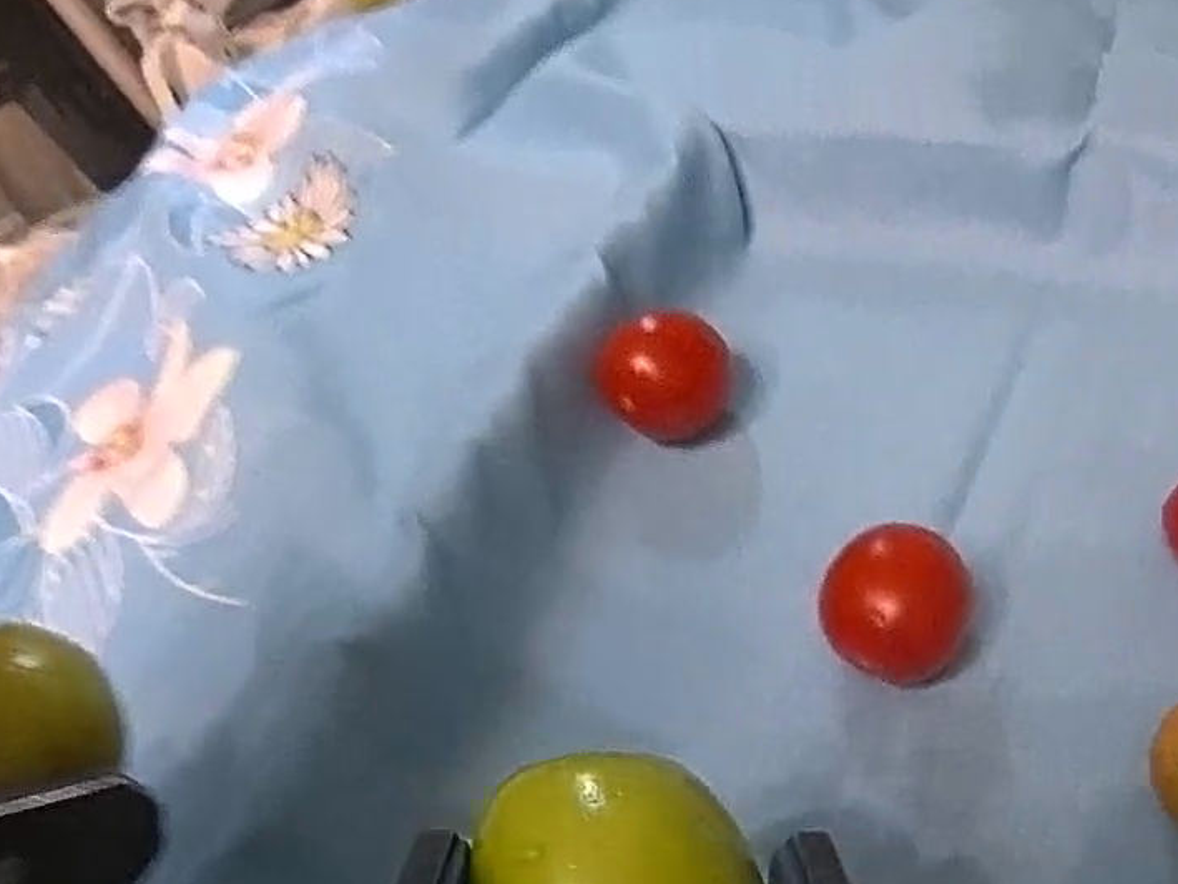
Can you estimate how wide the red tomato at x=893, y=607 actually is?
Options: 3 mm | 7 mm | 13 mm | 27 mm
27 mm
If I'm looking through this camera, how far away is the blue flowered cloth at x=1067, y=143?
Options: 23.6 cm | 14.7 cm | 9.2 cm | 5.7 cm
23.6 cm
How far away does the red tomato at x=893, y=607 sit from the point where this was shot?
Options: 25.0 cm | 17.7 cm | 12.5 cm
17.7 cm
